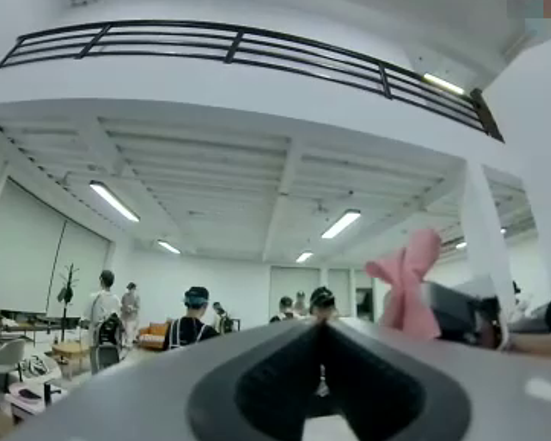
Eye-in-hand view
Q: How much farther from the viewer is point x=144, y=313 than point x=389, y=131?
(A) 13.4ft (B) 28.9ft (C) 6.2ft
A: (A)
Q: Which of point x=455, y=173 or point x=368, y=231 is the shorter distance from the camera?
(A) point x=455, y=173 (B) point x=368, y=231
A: (A)
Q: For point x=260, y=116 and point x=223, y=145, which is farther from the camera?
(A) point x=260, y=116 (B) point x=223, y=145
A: (B)
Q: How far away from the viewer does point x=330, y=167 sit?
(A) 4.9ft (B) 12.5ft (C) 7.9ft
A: (C)
